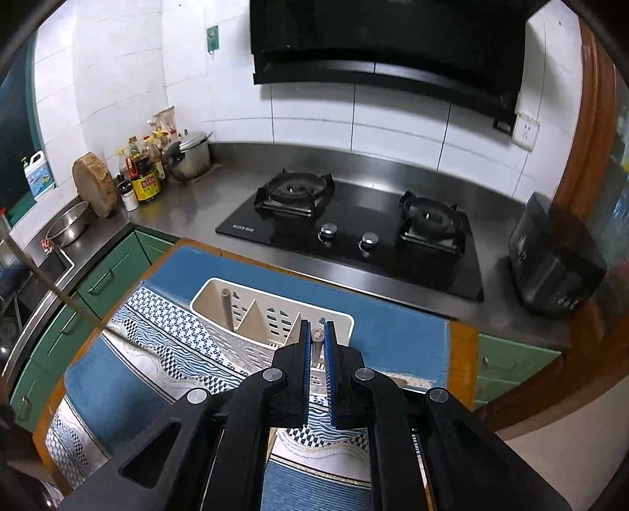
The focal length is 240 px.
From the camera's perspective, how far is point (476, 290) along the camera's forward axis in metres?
0.50

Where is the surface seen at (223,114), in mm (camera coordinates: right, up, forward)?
(-403, 690, 875)

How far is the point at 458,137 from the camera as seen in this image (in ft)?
2.06

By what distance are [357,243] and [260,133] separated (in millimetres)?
665

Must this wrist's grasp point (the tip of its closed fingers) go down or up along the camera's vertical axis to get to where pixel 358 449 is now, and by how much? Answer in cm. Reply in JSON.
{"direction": "down", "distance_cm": 21.8}

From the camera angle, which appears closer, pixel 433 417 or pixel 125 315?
pixel 433 417

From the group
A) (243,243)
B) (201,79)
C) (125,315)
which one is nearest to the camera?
(125,315)

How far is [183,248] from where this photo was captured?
588 millimetres

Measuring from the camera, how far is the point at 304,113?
779 mm

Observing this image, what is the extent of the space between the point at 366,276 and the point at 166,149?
0.95 meters

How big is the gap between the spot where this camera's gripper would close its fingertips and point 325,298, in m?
0.35

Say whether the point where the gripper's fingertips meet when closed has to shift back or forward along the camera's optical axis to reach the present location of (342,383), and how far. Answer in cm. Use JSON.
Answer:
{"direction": "back", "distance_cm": 5.0}

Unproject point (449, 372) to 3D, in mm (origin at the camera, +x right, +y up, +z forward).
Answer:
(240, -184, 349)

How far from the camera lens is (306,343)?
0.10 metres

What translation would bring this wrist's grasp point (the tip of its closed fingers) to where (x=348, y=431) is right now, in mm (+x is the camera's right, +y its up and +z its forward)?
(49, -197, 158)

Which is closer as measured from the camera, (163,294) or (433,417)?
(433,417)

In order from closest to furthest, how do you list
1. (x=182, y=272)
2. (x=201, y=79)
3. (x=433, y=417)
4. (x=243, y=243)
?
1. (x=433, y=417)
2. (x=182, y=272)
3. (x=243, y=243)
4. (x=201, y=79)

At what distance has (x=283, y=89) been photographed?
2.396 ft

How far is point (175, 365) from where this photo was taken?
35.1 cm

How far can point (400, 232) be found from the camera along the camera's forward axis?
0.64 m

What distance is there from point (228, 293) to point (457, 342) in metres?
0.41

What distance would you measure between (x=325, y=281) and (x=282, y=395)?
45.8 cm

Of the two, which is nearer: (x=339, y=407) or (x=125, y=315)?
(x=339, y=407)

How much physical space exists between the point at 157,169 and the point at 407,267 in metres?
1.04

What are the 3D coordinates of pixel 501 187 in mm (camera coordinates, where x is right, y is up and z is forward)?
(696, 298, 659)

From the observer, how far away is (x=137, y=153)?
2.374ft

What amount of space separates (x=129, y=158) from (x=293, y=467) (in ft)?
3.74
